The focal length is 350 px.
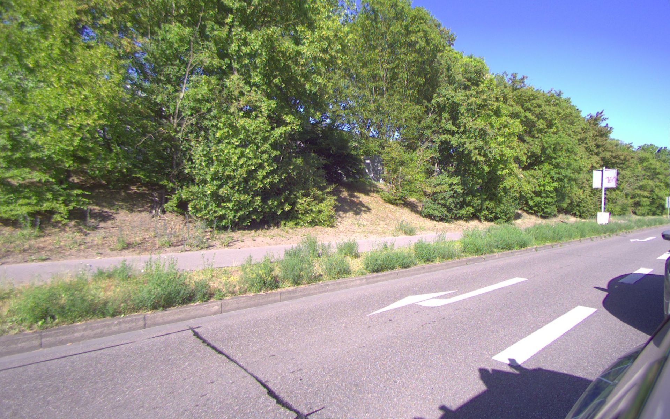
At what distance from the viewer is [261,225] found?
1159 centimetres

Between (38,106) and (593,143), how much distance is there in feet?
139

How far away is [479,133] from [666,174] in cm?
6889

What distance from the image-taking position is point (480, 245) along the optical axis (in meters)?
10.1

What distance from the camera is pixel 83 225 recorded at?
8.70 meters

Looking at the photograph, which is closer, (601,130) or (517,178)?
(517,178)

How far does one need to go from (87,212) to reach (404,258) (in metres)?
8.41

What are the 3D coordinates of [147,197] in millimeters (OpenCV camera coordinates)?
(-5794, -238, 10936)

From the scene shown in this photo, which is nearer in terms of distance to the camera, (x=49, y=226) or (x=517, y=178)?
(x=49, y=226)

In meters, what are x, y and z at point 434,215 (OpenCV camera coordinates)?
(5.61, 0.54, 18.66)

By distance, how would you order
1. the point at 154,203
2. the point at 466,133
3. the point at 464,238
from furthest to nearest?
1. the point at 466,133
2. the point at 464,238
3. the point at 154,203

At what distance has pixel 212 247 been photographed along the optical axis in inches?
365

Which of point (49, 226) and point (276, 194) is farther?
point (276, 194)

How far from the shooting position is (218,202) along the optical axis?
34.2 ft

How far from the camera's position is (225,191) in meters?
9.80

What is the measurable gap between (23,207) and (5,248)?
4.72 feet

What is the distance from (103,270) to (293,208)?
7343 millimetres

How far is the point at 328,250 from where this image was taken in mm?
8613

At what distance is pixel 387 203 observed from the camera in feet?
59.8

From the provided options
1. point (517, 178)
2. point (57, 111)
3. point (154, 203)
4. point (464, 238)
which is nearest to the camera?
point (57, 111)

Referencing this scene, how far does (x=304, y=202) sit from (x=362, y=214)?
13.3 ft

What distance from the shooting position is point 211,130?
9178 millimetres

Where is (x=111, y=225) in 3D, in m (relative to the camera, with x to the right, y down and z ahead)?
(-5.75, 0.50, 9.09)
